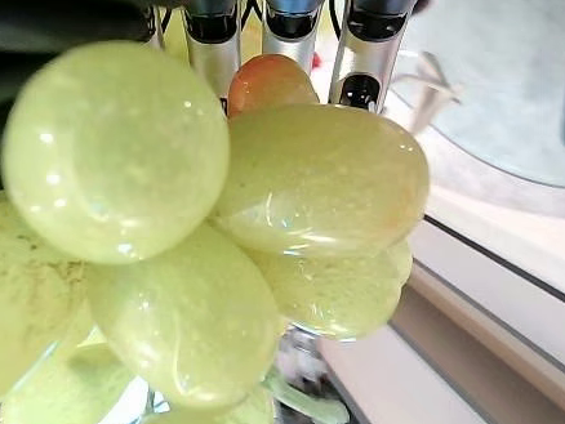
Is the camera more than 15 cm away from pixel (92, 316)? Nope
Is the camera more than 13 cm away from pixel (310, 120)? Nope
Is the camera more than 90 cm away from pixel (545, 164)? Nope
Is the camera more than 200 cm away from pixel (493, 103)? Nope
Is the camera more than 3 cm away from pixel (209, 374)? Yep
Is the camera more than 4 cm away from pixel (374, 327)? Yep
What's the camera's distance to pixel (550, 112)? 65.0 cm
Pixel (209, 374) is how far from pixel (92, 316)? 2.3 cm
